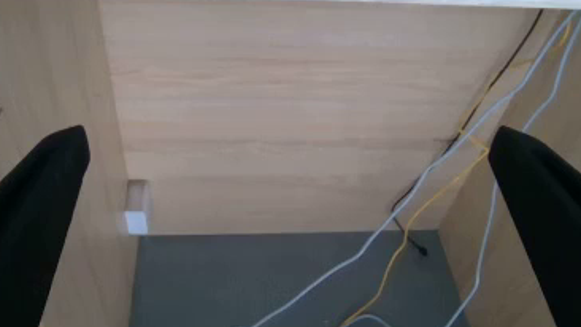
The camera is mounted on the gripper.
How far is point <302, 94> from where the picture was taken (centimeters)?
Roughly 98.2 centimeters from the viewpoint.

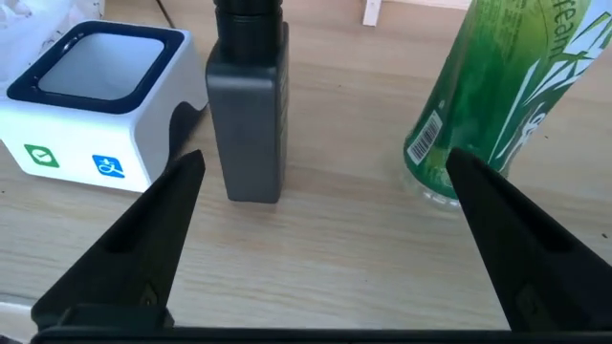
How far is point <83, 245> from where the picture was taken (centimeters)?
Roughly 20.4 centimeters from the viewpoint.

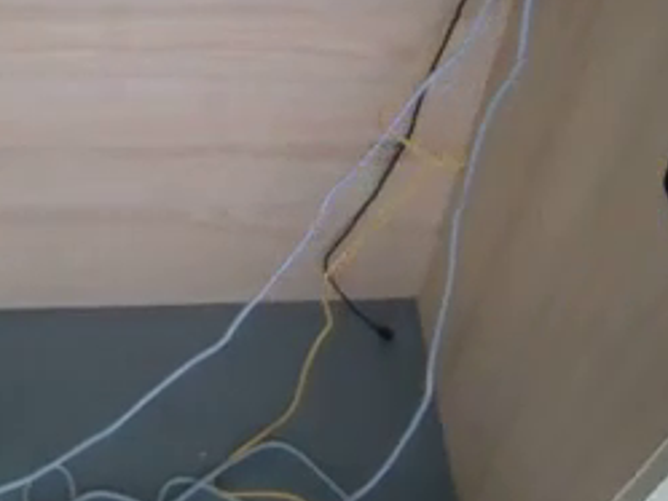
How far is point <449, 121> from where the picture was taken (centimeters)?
Roughly 106.3 centimeters from the viewpoint.

